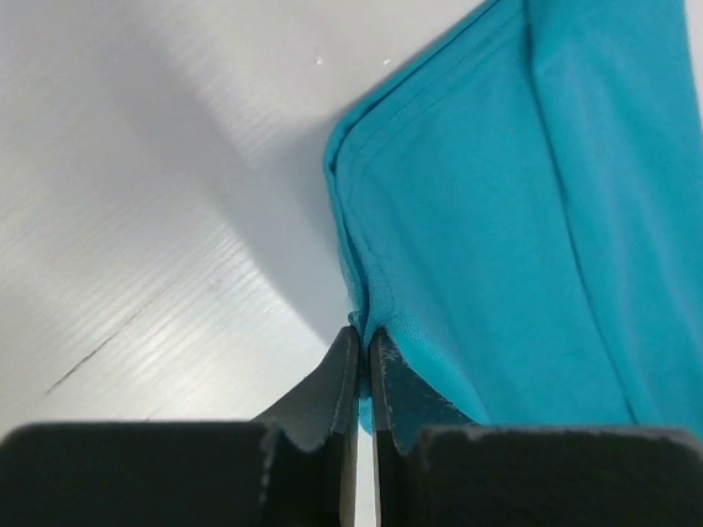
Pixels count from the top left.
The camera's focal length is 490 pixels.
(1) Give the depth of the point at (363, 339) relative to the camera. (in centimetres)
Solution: That's 12.8cm.
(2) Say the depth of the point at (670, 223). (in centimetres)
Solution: The depth is 31.0cm.
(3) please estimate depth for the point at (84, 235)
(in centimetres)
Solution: The camera is 18.9cm from the point at (84, 235).
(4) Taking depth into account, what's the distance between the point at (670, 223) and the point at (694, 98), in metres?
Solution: ~0.079m
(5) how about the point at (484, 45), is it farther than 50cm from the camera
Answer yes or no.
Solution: No.
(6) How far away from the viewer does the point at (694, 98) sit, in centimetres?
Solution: Approximately 27.5cm.
